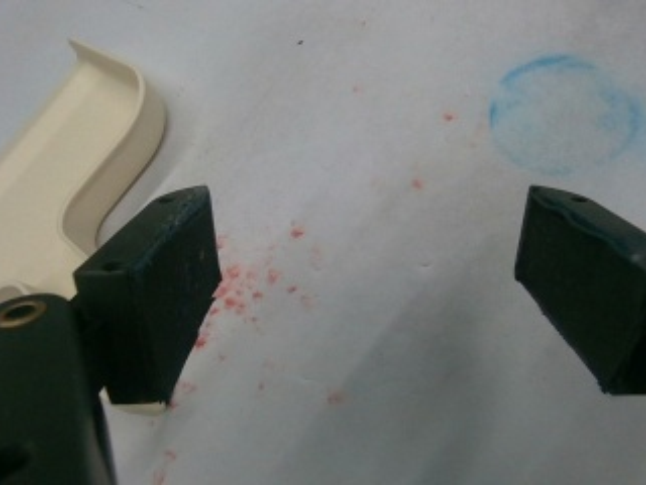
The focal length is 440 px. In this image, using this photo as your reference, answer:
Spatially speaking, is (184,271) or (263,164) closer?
(184,271)

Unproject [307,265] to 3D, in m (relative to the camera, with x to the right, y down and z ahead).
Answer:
(-0.005, 0.008, 0.153)

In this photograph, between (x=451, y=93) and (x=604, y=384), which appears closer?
(x=604, y=384)

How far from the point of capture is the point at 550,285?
0.09 meters

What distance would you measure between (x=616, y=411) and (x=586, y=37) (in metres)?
0.13

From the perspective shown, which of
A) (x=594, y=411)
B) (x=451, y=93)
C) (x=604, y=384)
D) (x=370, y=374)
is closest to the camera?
(x=604, y=384)

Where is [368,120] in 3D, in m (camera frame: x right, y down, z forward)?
(0.018, -0.047, 0.169)

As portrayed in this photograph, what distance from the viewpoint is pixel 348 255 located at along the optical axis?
0.15 meters

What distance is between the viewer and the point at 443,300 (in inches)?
5.18

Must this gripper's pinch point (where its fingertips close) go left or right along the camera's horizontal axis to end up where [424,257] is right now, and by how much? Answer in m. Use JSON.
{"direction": "right", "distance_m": 0.022}

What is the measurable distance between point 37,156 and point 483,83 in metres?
0.22

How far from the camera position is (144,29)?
0.25 metres

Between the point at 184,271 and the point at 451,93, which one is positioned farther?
the point at 451,93

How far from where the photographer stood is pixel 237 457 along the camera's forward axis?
0.13 m

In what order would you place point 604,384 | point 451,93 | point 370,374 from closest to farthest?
point 604,384 → point 370,374 → point 451,93

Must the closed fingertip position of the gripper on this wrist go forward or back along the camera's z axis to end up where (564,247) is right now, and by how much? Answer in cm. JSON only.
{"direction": "back", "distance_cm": 2.1}

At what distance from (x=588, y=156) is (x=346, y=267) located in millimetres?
85

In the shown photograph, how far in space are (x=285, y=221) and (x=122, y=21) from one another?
0.617ft

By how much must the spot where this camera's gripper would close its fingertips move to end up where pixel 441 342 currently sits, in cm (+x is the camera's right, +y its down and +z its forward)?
(2.4, 3.4, 2.0)

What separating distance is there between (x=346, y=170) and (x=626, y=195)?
0.09 m

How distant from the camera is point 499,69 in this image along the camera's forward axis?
158mm

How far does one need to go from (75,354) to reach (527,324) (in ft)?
0.36

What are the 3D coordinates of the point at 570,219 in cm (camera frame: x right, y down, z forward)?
(4.9, -0.5, 8.4)

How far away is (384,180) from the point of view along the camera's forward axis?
0.511 ft

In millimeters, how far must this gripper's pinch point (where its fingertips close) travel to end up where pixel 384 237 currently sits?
41

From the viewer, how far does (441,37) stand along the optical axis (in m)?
0.17

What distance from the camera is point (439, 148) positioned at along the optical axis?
0.15 meters
